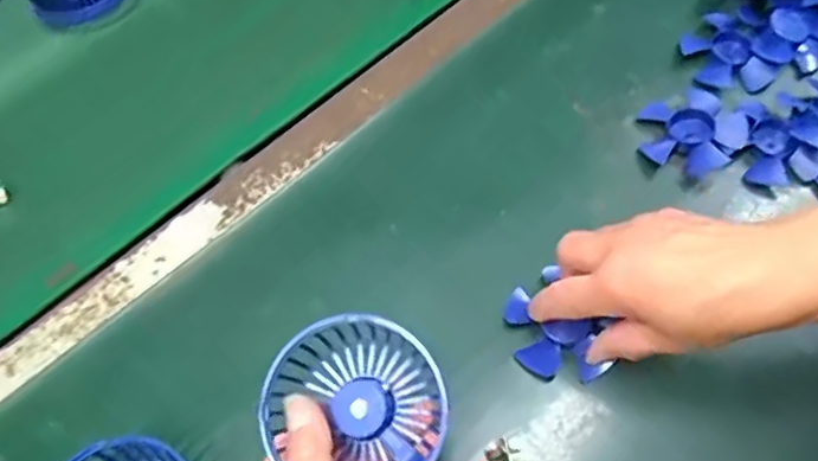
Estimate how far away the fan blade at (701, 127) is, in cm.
47.0
